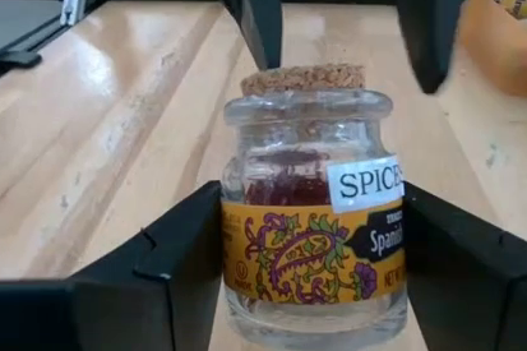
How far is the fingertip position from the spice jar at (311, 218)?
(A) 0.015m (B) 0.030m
(B) 0.030m
